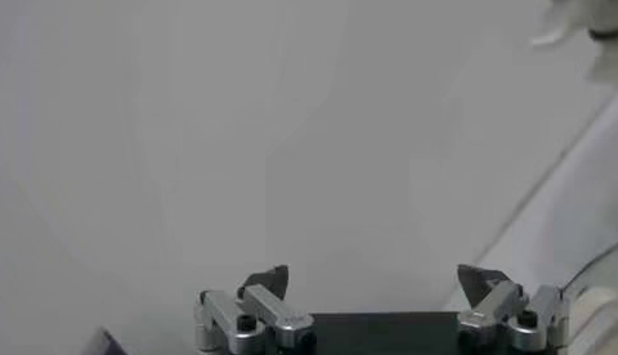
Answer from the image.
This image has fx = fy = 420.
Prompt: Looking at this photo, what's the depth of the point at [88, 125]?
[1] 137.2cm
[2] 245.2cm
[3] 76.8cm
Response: [3]

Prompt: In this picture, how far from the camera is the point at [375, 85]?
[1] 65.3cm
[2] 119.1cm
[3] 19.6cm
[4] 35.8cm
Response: [1]

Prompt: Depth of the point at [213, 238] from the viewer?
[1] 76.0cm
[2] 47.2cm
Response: [1]

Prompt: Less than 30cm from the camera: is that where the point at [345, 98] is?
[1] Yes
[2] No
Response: [2]

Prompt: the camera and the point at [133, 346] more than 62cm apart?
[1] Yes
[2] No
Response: [1]

